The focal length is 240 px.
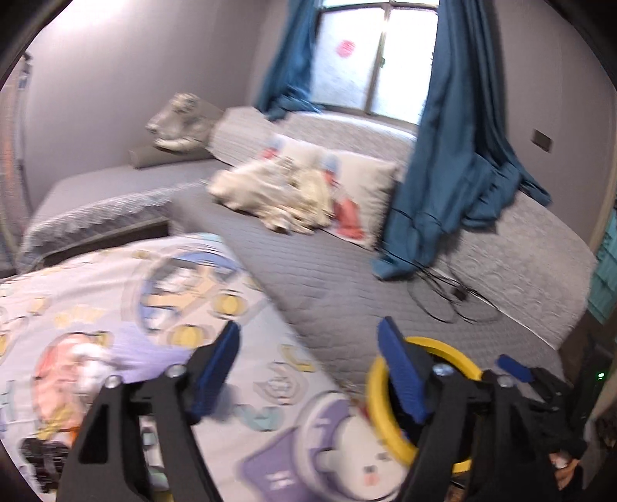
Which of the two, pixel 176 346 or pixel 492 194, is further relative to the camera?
pixel 492 194

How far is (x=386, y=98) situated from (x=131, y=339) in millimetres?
1811

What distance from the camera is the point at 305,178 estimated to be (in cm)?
98.6

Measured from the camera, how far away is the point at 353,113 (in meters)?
1.458

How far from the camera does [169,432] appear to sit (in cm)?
4.7

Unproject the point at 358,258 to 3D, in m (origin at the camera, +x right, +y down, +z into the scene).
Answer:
(0.175, -0.013, 0.830)

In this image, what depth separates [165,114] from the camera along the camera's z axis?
1.298 meters

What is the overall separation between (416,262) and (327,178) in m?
0.504

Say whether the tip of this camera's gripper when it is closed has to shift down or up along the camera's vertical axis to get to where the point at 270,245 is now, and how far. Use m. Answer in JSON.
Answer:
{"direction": "up", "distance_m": 0.091}

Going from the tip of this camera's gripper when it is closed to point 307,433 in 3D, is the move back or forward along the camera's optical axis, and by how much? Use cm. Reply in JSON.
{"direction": "forward", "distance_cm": 7.8}

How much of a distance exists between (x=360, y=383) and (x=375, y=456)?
0.278 meters

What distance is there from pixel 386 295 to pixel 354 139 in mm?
836

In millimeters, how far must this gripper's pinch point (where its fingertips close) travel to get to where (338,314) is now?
457

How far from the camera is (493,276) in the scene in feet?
2.396

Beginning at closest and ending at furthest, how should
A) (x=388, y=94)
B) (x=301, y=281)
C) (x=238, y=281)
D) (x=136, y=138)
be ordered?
(x=238, y=281), (x=301, y=281), (x=388, y=94), (x=136, y=138)

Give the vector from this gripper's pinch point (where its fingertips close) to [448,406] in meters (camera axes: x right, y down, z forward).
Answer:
(0.046, 0.012, -0.073)

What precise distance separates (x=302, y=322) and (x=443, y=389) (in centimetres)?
53.4

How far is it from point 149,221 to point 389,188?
1183mm

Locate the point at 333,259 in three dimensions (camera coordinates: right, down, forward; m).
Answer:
(0.082, -0.011, 0.789)

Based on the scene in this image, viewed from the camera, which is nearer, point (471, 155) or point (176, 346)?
point (176, 346)

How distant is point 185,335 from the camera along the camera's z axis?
0.281 m

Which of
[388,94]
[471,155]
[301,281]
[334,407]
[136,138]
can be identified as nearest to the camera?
[334,407]

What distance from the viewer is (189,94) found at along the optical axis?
4.397 feet

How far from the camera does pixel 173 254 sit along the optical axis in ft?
1.362

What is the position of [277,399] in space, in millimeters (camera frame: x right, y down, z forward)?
(-37, 157, 239)

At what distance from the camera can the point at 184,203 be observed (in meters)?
0.976

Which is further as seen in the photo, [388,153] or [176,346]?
[388,153]
